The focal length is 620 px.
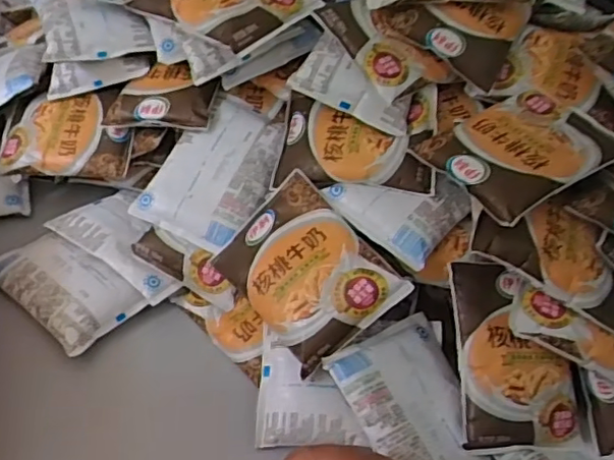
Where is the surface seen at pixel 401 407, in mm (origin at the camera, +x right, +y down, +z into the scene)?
(63, 119, 412)

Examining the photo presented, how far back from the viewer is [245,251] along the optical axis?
47.0 cm

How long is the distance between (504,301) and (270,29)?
0.267 meters

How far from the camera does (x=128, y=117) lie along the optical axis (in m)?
0.526

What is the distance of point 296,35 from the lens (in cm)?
51.4

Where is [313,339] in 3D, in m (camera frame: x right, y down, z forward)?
(0.004, 0.076, 0.428)

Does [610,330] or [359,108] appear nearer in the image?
[610,330]

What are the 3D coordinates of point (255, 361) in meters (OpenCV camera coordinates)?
(-0.038, 0.098, 0.459)

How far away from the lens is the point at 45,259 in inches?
19.92

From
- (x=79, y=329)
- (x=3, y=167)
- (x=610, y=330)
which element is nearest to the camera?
(x=610, y=330)

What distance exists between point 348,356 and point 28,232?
0.324 metres

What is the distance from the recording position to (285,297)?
441mm

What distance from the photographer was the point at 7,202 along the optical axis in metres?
0.568

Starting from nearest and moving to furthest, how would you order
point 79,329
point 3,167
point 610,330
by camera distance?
point 610,330 < point 79,329 < point 3,167

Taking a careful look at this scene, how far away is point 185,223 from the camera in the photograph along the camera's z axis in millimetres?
495

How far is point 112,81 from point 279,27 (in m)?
0.175

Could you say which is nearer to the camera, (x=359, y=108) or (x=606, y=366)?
(x=606, y=366)

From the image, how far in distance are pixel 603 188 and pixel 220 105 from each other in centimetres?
31.1

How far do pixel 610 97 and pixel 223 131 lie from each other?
1.038ft

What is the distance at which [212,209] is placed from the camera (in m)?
0.495

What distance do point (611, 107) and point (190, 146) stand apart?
347 millimetres

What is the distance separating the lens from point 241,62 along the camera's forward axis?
507mm

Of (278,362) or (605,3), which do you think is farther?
(605,3)
